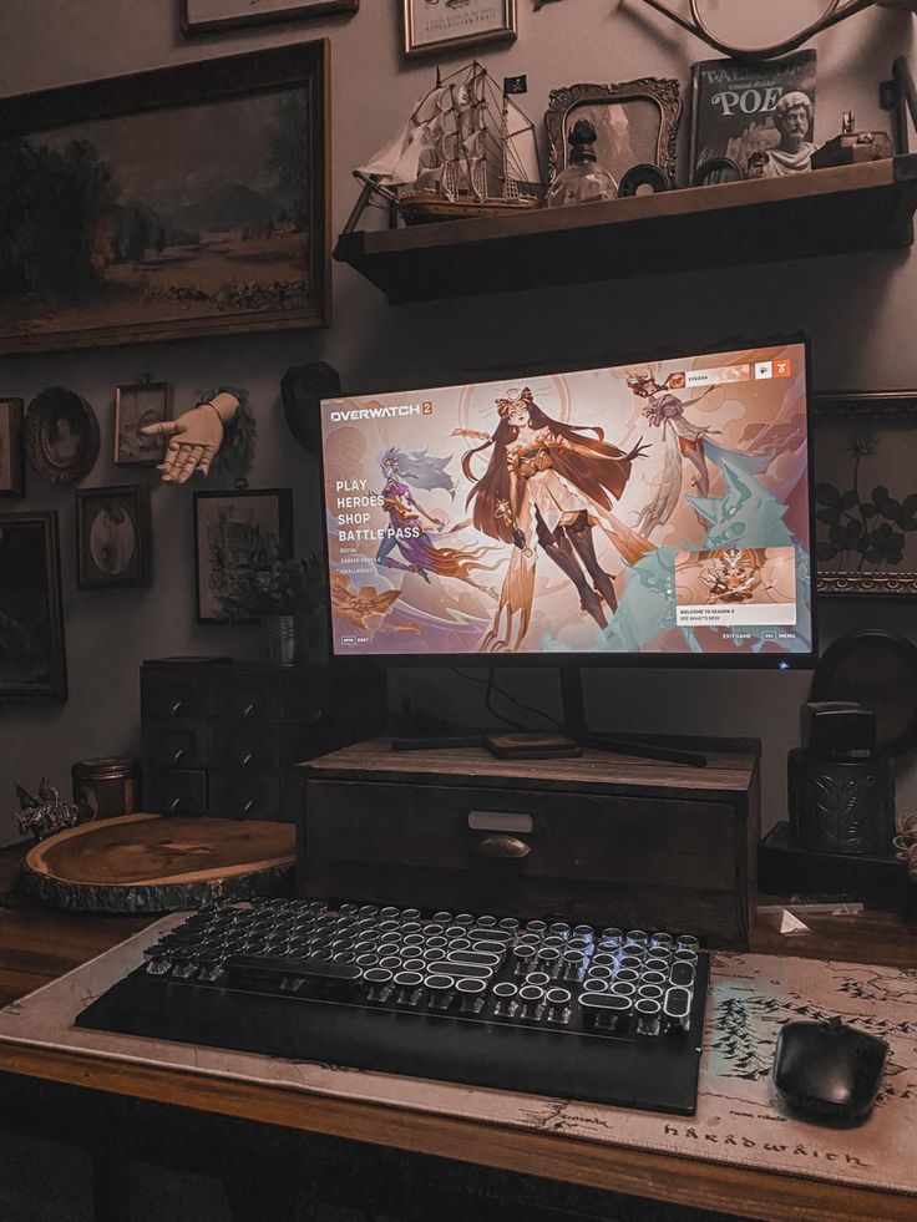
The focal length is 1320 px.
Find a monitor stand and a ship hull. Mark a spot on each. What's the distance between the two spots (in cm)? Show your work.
Monitor stand: pixel (563, 736), depth ≈ 138.6 cm
Ship hull: pixel (457, 208), depth ≈ 143.8 cm
Gap across the image ≈ 58.1 cm
Depth gap = 143.8 - 138.6 = 5.2 cm
Total distance = √(gap across the image² + depth gap²) = √(58.1² + 5.2²) = 58.3 cm
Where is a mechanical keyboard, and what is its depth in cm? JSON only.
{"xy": [430, 999], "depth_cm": 102.0}
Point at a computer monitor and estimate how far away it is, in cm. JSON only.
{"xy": [578, 517], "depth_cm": 135.7}
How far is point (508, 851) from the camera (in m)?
1.216
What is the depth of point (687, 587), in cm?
132.3
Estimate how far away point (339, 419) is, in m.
1.442
